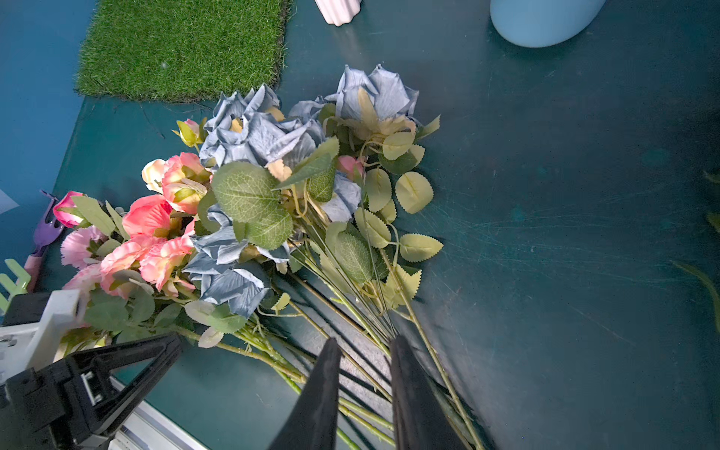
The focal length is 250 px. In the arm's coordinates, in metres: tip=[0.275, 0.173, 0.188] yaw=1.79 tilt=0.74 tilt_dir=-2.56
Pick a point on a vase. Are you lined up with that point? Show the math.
Vase: pixel (531, 22)
Spot straight below the gripper: (411, 305)
Offset right in the image ≈ 0.121 m
Offset up in the image ≈ 0.244 m
Image right, in the arm's axes = (cos(yaw), sin(yaw)) = (cos(1.79), sin(1.79)) = (-0.217, 0.976)
Image up, in the arm's axes = (-sin(yaw), cos(yaw)) = (-0.976, -0.217)
Move = offset right × image right + offset up × image up = 0.121 × (-0.217, 0.976) + 0.244 × (-0.976, -0.217) = (-0.264, 0.065) m
Goal = tip + move = (0.275, 0.173) + (-0.264, 0.065) = (0.011, 0.238) m
Length of the move = √((-0.264)² + 0.065²) = 0.272 m
Lined up (within 0.02 m)? 0.272 ≥ 0.02, so no
